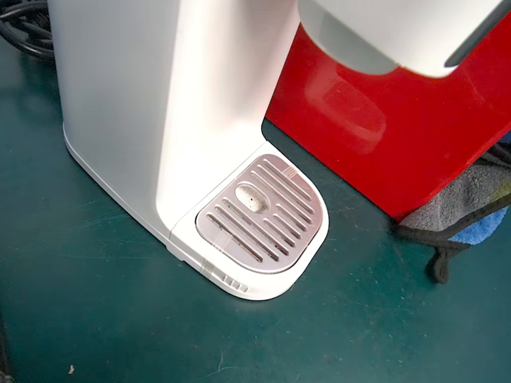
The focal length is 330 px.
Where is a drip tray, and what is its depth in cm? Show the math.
Position in the image: (261, 221)
Edges: (230, 183), (300, 255)
Span in the image = √((300 - 230)² + (255 - 183)²) = 100 px
Real span ≈ 6.6 cm
Distance = focal length · real span / span in the image = 330 · 6.6 / 100 = 21.8 cm
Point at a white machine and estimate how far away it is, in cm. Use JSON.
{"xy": [173, 13], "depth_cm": 12.0}
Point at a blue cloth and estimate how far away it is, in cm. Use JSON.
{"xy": [484, 227], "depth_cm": 28.6}
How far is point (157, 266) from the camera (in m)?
0.204
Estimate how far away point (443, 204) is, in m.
0.267
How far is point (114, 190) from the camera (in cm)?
20.8
